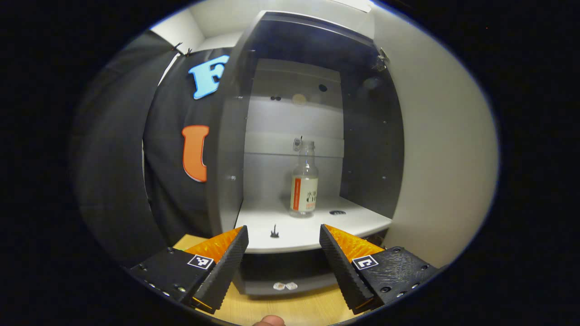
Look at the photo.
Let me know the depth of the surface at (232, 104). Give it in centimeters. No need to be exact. 19 centimeters
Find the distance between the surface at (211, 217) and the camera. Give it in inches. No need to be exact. 6 inches
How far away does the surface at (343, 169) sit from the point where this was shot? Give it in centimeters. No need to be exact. 46 centimeters
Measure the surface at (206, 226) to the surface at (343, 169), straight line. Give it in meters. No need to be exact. 0.68 meters
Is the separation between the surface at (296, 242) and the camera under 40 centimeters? yep
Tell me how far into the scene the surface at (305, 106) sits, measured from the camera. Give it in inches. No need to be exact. 17 inches
